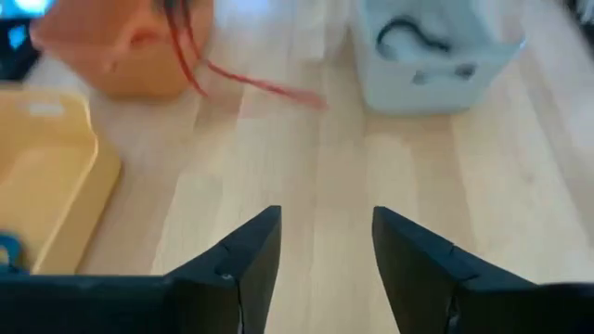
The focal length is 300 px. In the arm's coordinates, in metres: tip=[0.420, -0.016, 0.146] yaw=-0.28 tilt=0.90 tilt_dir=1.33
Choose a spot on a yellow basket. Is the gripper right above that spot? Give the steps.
Yellow basket: at (58, 160)
Spot straight below the gripper: (322, 293)
Offset right in the image ≈ -0.271 m
Offset up in the image ≈ 0.129 m
Image right, in the arm's axes = (cos(yaw), sin(yaw)) = (cos(-0.28), sin(-0.28)) = (0.961, -0.276)
Image up, in the arm's axes = (-sin(yaw), cos(yaw)) = (0.276, 0.961)
Move = offset right · image right + offset up · image up = -0.271 · (0.961, -0.276) + 0.129 · (0.276, 0.961) = (-0.225, 0.199) m
Goal = tip + move = (0.420, -0.016) + (-0.225, 0.199) = (0.195, 0.183) m
Distance to move = √((-0.225)² + 0.199²) = 0.300 m
Lined up (within 0.02 m)? 0.300 ≥ 0.02, so no
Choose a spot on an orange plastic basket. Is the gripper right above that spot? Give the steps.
Orange plastic basket: at (87, 29)
Spot straight below the gripper: (322, 293)
Offset right in the image ≈ -0.273 m
Offset up in the image ≈ 0.291 m
Image right, in the arm's axes = (cos(yaw), sin(yaw)) = (cos(-0.28), sin(-0.28)) = (0.961, -0.276)
Image up, in the arm's axes = (-sin(yaw), cos(yaw)) = (0.276, 0.961)
Move = offset right · image right + offset up · image up = -0.273 · (0.961, -0.276) + 0.291 · (0.276, 0.961) = (-0.182, 0.355) m
Goal = tip + move = (0.420, -0.016) + (-0.182, 0.355) = (0.238, 0.339) m
Distance to move = √((-0.182)² + 0.355²) = 0.399 m
Lined up (within 0.02 m)? 0.399 ≥ 0.02, so no
